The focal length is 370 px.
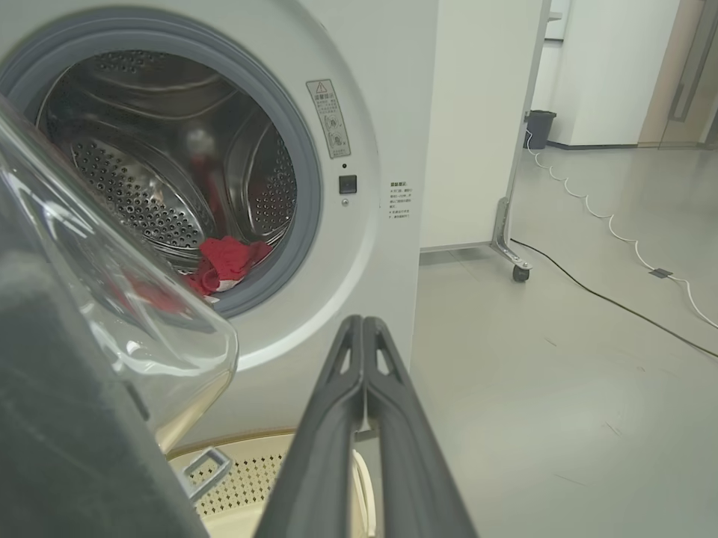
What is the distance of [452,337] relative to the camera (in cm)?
96.8

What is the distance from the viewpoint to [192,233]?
19.73 inches

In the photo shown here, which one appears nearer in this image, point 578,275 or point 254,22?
point 254,22

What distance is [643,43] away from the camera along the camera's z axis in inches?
98.03

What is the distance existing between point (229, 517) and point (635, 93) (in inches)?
137.73

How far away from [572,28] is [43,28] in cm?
325.2

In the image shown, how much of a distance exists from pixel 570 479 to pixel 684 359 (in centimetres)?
60.6

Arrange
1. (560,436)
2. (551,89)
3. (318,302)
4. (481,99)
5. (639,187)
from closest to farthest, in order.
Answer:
(318,302) → (560,436) → (481,99) → (639,187) → (551,89)

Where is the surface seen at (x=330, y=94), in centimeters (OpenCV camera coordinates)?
(-2.7, -16.7, 35.6)

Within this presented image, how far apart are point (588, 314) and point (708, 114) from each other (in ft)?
10.003

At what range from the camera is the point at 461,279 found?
1240 millimetres

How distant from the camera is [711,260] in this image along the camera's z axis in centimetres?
135.5

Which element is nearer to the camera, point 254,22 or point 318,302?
point 254,22

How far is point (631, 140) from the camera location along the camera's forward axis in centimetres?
283.9

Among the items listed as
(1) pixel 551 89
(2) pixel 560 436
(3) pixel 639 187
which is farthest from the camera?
(1) pixel 551 89

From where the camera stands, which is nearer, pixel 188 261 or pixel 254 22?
pixel 254 22

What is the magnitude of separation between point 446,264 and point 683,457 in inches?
32.13

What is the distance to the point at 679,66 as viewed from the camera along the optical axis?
2621mm

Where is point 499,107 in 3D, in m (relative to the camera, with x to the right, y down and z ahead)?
(0.390, -0.448, 1.031)

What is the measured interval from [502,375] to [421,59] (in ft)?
2.395

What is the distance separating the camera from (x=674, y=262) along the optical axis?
1323 mm

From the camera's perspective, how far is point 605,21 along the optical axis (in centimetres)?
238.0

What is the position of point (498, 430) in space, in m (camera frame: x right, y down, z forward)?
(0.276, 0.320, 0.706)
